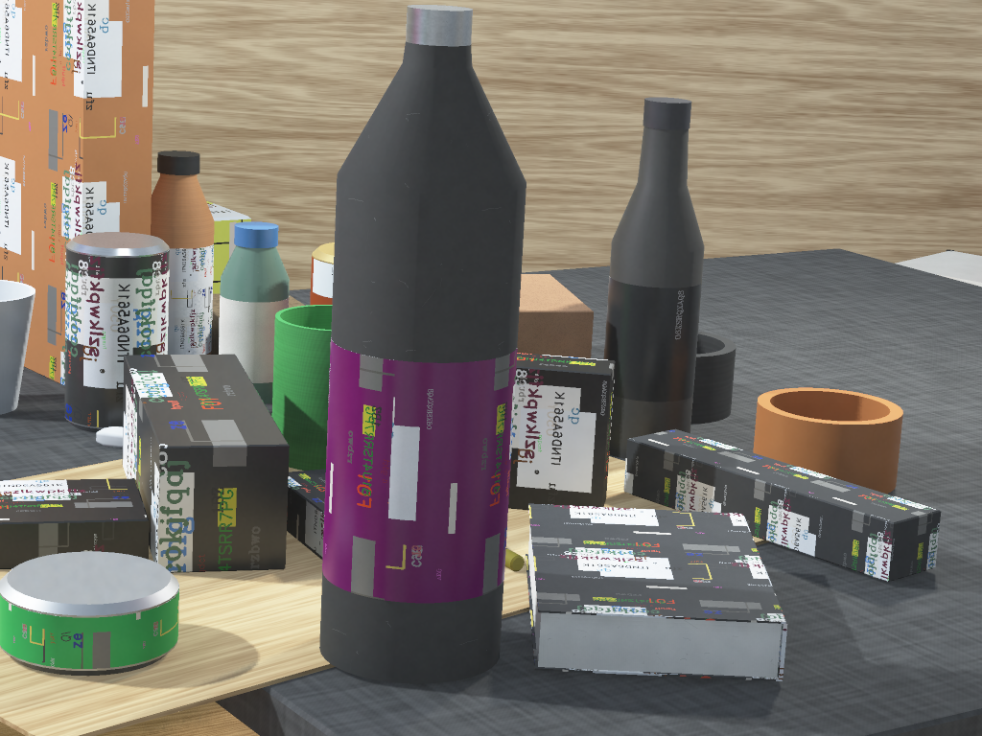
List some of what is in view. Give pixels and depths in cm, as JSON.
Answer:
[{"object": "can", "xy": [110, 319], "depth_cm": 143.7}, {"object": "bottle", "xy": [253, 302], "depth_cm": 153.4}]

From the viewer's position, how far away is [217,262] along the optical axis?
3.395m

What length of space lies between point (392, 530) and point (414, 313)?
0.103 m

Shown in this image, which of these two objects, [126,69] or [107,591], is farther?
[126,69]

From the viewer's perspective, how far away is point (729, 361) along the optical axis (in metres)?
1.571

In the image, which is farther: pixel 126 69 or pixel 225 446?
pixel 126 69

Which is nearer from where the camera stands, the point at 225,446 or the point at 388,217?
the point at 388,217

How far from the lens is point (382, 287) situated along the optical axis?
1.018 metres

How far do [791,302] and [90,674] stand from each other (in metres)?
1.068

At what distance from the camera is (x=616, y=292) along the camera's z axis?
145.1cm

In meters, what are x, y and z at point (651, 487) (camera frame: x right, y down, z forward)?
(0.097, 0.072, 1.364)

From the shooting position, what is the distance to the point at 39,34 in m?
1.545

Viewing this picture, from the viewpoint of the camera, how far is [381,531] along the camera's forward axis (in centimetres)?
104.3

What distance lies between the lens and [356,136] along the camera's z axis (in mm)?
3795

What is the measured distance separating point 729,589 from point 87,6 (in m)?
0.639

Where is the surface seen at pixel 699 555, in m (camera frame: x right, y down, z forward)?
(0.108, 0.097, 1.172)

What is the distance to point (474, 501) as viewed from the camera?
1047 millimetres

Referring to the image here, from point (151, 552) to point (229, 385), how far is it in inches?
5.04
